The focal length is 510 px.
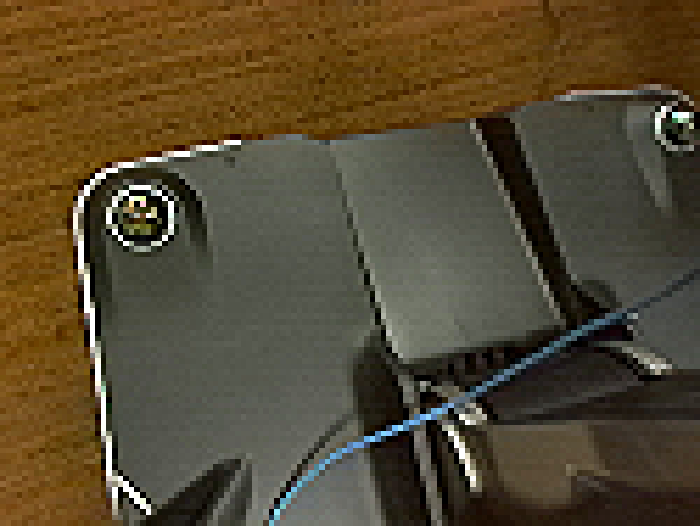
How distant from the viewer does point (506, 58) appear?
2.612 feet

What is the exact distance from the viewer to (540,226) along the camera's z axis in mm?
510

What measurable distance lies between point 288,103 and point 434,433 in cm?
58.0

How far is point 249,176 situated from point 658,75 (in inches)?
32.49

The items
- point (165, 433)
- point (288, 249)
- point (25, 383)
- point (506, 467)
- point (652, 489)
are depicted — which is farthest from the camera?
point (25, 383)

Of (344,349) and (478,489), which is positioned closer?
(478,489)

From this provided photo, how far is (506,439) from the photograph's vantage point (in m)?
0.32

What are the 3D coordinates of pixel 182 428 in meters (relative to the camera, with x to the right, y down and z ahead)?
(-0.129, 0.127, 0.382)

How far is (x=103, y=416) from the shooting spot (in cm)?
36.9

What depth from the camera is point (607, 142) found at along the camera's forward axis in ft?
1.77

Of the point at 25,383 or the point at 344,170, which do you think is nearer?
the point at 344,170

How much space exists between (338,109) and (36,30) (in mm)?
435

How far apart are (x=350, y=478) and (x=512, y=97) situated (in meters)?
0.66

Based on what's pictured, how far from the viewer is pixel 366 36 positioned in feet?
2.71

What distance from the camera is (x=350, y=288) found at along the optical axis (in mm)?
434

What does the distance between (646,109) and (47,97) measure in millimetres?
718

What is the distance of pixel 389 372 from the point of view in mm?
420

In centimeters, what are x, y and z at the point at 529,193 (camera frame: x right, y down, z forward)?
(17.5, -6.9, 51.3)

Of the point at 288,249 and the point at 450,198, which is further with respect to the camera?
the point at 450,198

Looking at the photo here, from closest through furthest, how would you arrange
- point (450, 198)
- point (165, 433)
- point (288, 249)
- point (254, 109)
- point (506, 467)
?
1. point (506, 467)
2. point (165, 433)
3. point (288, 249)
4. point (450, 198)
5. point (254, 109)

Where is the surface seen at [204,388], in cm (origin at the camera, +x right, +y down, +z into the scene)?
(-11.4, 9.9, 39.1)

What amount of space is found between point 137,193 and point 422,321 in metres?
0.27

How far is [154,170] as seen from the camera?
417 mm
